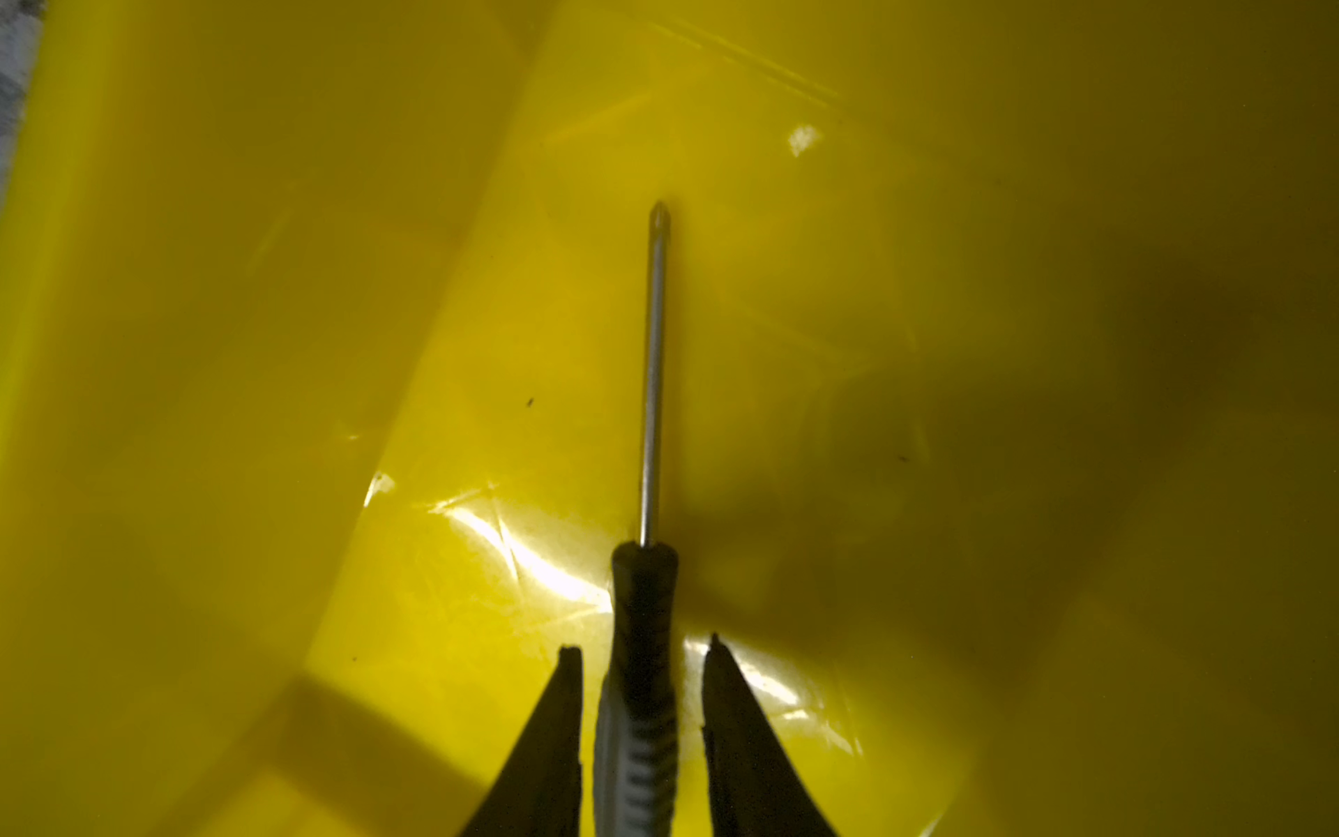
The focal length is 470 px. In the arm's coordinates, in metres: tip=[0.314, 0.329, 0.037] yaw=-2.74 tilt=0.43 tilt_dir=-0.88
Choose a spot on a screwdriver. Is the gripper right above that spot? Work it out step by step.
Screwdriver: pixel (641, 616)
Spot straight below the gripper: (661, 658)
Error right in the picture ≈ -0.004 m
Error up in the picture ≈ 0.008 m
Picture right, in the arm's axes = (cos(yaw), sin(yaw)) = (cos(-2.74), sin(-2.74)) = (-0.920, -0.391)
Picture up, in the arm's axes = (-sin(yaw), cos(yaw)) = (0.391, -0.920)
Move = error right × picture right + error up × picture up = -0.004 × (-0.920, -0.391) + 0.008 × (0.391, -0.920) = (0.007, -0.006) m
Goal = tip + move = (0.314, 0.329) + (0.007, -0.006) = (0.321, 0.323) m
Distance to move = √(0.007² + (-0.006)²) = 0.009 m
Lined up (within 0.02 m)? 0.009 < 0.02, so yes
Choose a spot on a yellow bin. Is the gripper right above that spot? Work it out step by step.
Yellow bin: pixel (217, 290)
Spot straight below the gripper: (661, 658)
Error right in the picture ≈ -0.063 m
Error up in the picture ≈ 0.068 m
Picture right, in the arm's axes = (cos(yaw), sin(yaw)) = (cos(-2.74), sin(-2.74)) = (-0.920, -0.391)
Picture up, in the arm's axes = (-sin(yaw), cos(yaw)) = (0.391, -0.920)
Move = error right × picture right + error up × picture up = -0.063 × (-0.920, -0.391) + 0.068 × (0.391, -0.920) = (0.085, -0.038) m
Goal = tip + move = (0.314, 0.329) + (0.085, -0.038) = (0.399, 0.291) m
Distance to move = √(0.085² + (-0.038)²) = 0.093 m
Lined up (within 0.02 m)? 0.093 ≥ 0.02, so no
